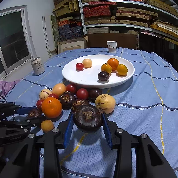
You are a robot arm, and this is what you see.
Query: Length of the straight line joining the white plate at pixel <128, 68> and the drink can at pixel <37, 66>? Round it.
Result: around 17 inches
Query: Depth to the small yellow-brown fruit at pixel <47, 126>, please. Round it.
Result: around 5 inches
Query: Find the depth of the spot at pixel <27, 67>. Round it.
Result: around 44 inches
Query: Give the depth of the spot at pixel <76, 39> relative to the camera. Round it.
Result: around 54 inches
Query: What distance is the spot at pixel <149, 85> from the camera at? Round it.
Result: around 9 inches
